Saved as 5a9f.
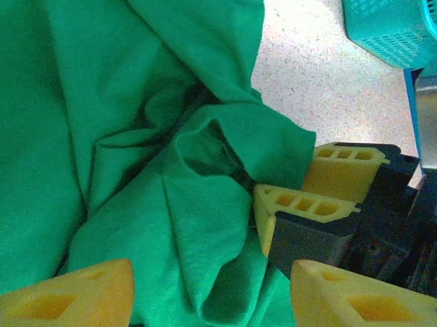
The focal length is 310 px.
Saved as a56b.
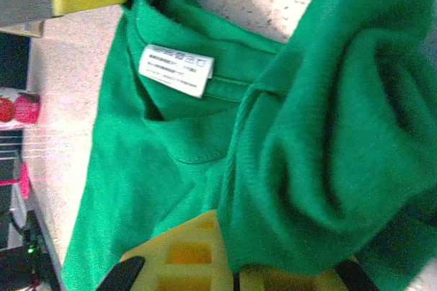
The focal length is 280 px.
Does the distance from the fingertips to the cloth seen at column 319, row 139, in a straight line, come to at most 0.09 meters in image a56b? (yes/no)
yes

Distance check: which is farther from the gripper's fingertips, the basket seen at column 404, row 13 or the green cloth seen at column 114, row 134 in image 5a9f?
the basket

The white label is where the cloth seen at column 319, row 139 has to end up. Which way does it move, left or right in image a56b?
left

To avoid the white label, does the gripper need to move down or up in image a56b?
down

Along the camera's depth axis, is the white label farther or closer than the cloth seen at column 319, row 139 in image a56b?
farther

